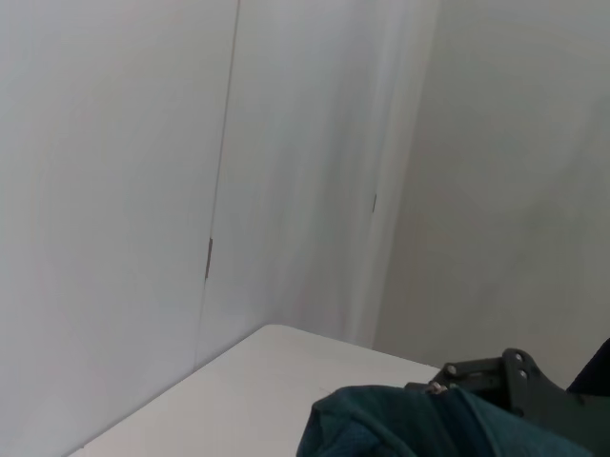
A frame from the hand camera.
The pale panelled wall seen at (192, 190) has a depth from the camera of 53 centimetres.
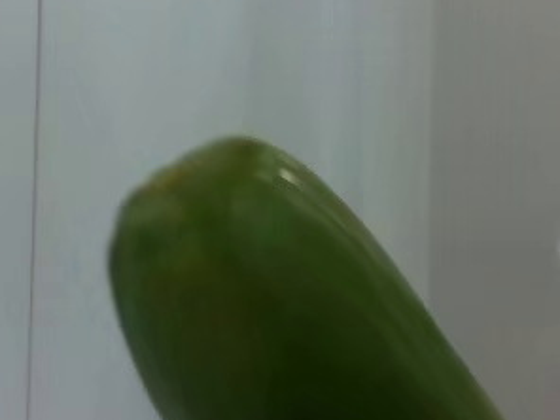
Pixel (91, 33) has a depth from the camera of 71 centimetres.
